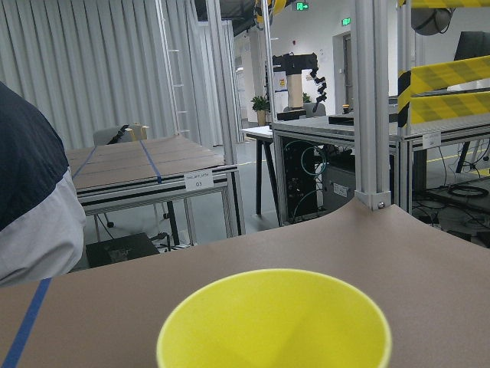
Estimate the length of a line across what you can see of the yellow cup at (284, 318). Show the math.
True size: about 8.0 cm
Endpoints: (168, 318), (385, 318)
Size in pixels = 385 - 168 = 217 px
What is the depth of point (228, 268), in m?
0.358
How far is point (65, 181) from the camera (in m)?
0.701
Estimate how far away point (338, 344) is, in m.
0.147
